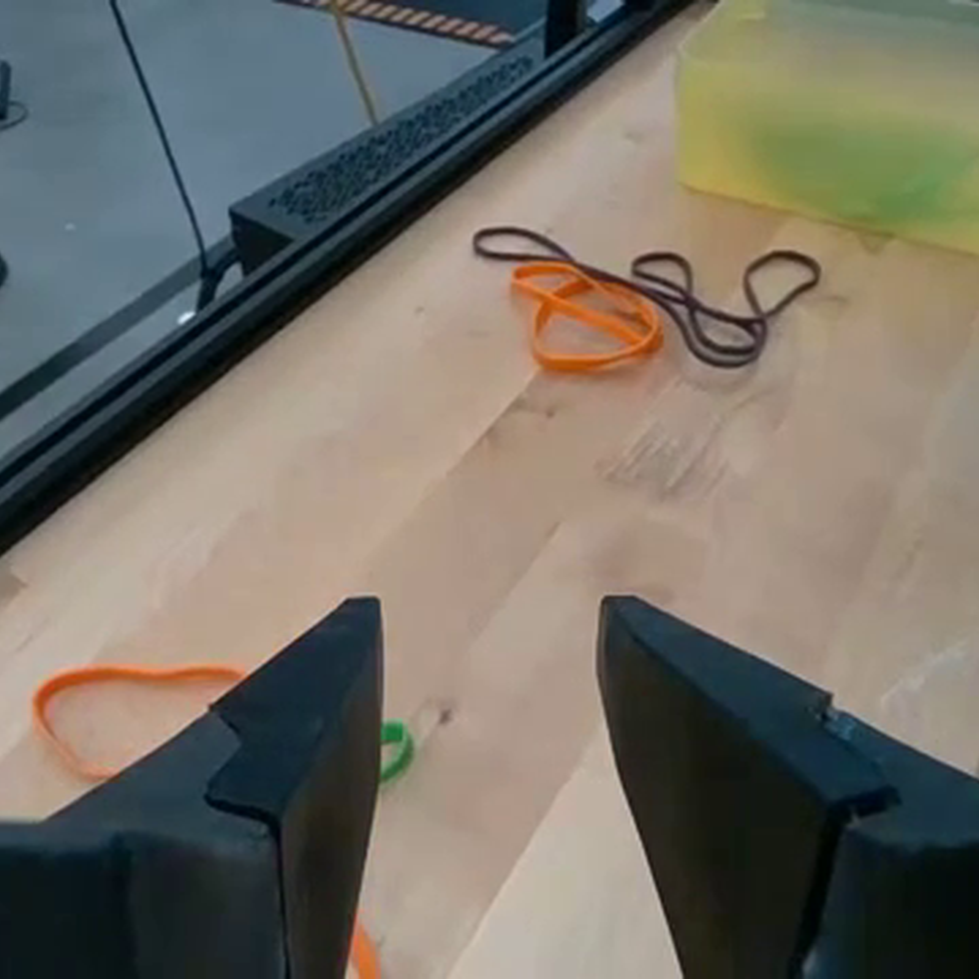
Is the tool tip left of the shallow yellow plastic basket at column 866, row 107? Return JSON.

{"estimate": true}

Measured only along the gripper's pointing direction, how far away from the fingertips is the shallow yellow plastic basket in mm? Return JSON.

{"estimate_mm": 333}

